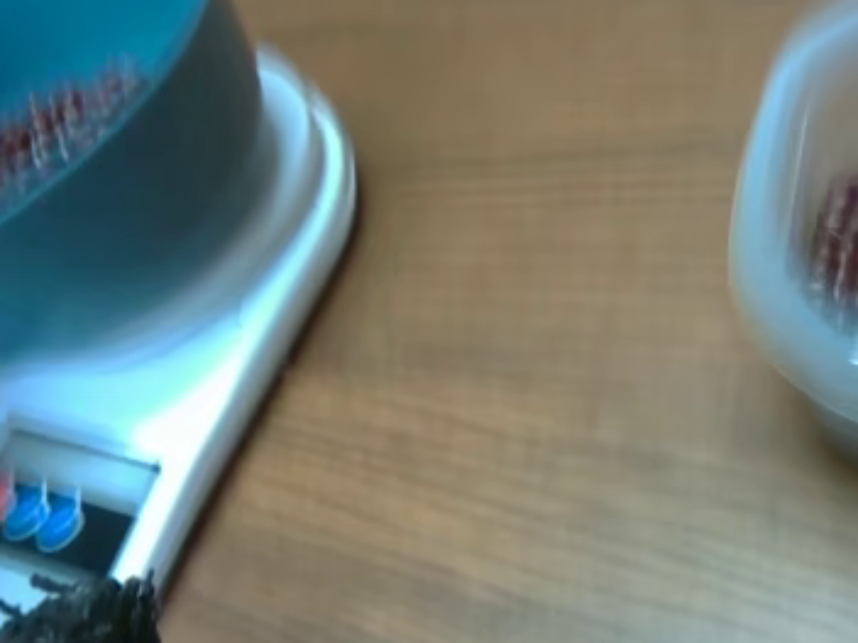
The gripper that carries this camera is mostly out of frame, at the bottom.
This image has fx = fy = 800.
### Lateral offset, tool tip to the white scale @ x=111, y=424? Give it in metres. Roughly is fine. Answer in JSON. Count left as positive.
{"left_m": 0.13}

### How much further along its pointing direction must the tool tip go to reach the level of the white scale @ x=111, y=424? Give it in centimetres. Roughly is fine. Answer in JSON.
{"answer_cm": 13}

